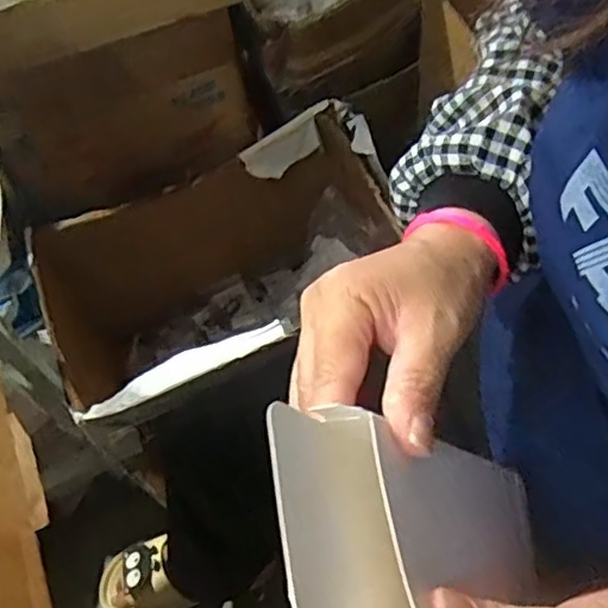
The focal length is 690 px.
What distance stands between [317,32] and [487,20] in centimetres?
42.5

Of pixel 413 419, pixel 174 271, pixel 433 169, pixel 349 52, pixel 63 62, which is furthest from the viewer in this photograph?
pixel 174 271

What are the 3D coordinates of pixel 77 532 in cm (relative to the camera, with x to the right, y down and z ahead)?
(-33.8, 34.1, 103.7)

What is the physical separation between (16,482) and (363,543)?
14.0cm

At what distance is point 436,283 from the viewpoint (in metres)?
0.271

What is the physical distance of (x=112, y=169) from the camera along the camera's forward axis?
0.859m

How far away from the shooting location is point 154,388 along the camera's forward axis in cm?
71.2

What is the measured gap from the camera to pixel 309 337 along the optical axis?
0.894 ft

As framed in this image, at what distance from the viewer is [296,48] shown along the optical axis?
0.795m

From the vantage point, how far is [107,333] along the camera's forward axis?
1013 millimetres

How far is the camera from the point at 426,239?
0.978 ft

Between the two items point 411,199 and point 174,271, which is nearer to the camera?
point 411,199

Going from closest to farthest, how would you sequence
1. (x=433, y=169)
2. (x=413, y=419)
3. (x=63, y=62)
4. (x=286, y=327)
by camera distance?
(x=413, y=419) → (x=433, y=169) → (x=63, y=62) → (x=286, y=327)

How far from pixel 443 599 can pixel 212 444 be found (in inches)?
21.55

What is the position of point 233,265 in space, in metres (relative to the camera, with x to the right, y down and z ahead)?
(-0.106, -0.057, 1.044)

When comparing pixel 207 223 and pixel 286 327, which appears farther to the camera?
pixel 207 223

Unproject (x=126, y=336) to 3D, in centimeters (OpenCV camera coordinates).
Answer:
(-26.5, 4.8, 103.7)

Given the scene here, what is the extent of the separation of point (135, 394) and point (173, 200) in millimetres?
275

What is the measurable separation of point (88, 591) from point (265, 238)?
0.585m

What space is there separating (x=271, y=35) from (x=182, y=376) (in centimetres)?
39.7

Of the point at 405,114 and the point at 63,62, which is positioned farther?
the point at 405,114

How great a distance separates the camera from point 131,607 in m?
0.922

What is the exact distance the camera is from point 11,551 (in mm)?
240
